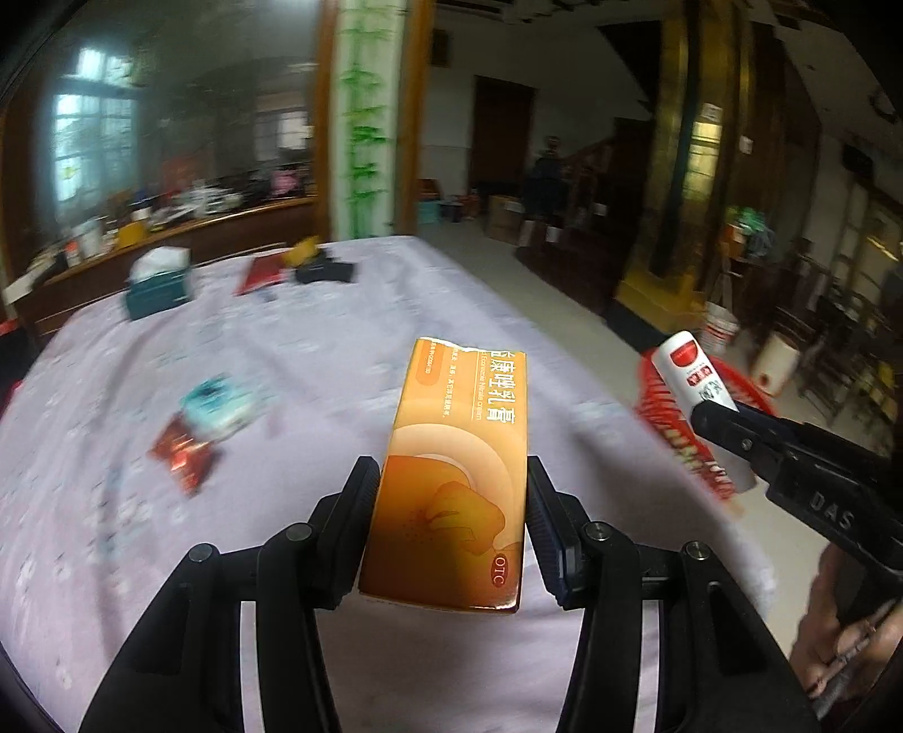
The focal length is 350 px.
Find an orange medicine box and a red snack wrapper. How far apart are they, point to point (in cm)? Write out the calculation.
Orange medicine box: pixel (456, 468), depth: about 10.9 cm
Red snack wrapper: pixel (183, 451), depth: about 20.8 cm
Offset across the image: about 21.1 cm
Depth offset = 20.8 - 10.9 = 9.9 cm
Straight-line distance = sqrt(offset across the image^2 + depth offset^2) = sqrt(21.1^2 + 9.9^2) = 23.3 cm
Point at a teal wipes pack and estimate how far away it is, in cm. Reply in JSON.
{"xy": [223, 403], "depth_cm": 26.3}
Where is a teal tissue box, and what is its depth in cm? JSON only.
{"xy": [158, 285], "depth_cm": 42.0}
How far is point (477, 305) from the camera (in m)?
0.477
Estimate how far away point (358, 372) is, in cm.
34.5
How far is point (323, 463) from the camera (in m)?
0.252
